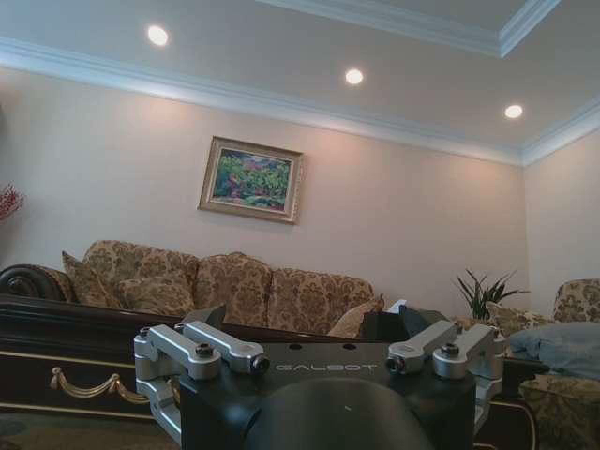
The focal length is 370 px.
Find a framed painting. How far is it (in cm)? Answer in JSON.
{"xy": [253, 180], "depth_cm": 319.2}
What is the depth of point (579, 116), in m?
3.13
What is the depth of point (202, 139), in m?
3.22
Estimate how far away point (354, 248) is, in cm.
318.6
